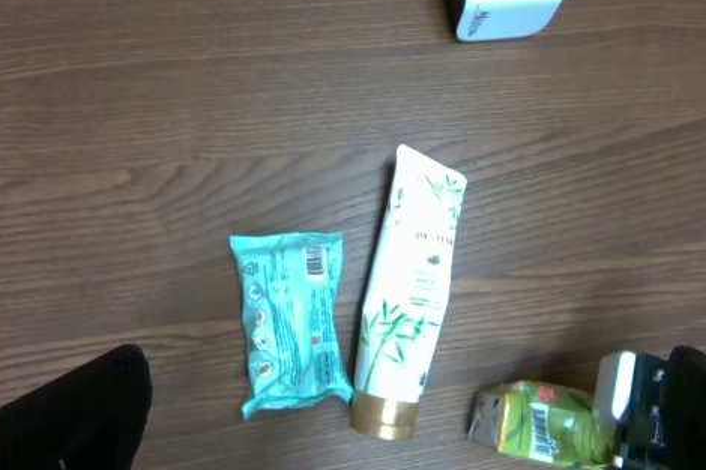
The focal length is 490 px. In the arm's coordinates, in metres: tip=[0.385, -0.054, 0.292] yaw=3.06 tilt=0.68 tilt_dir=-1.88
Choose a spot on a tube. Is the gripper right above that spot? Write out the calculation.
Tube: at (406, 296)
Going straight down, the gripper lands at: (328, 322)
Error right in the image ≈ 0.056 m
Error up in the image ≈ 0.019 m
Image right, in the arm's axes = (cos(yaw), sin(yaw)) = (cos(3.06), sin(3.06)) = (-0.997, 0.082)
Image up, in the arm's axes = (-sin(yaw), cos(yaw)) = (-0.082, -0.997)
Move = error right × image right + error up × image up = 0.056 × (-0.997, 0.082) + 0.019 × (-0.082, -0.997) = (-0.057, -0.014) m
Goal = tip + move = (0.385, -0.054) + (-0.057, -0.014) = (0.328, -0.068) m
Distance to move = √((-0.057)² + (-0.014)²) = 0.059 m
Lined up (within 0.02 m)? 0.059 ≥ 0.02, so no
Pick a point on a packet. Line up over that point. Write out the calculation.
Packet: at (290, 265)
Going straight down, the gripper lands at: (328, 322)
Error right in the image ≈ -0.030 m
Error up in the image ≈ 0.041 m
Image right, in the arm's axes = (cos(yaw), sin(yaw)) = (cos(3.06), sin(3.06)) = (-0.997, 0.082)
Image up, in the arm's axes = (-sin(yaw), cos(yaw)) = (-0.082, -0.997)
Move = error right × image right + error up × image up = -0.030 × (-0.997, 0.082) + 0.041 × (-0.082, -0.997) = (0.027, -0.043) m
Goal = tip + move = (0.385, -0.054) + (0.027, -0.043) = (0.412, -0.097) m
Distance to move = √(0.027² + (-0.043)²) = 0.051 m
Already lined up (within 0.02 m)? 0.051 ≥ 0.02, so no
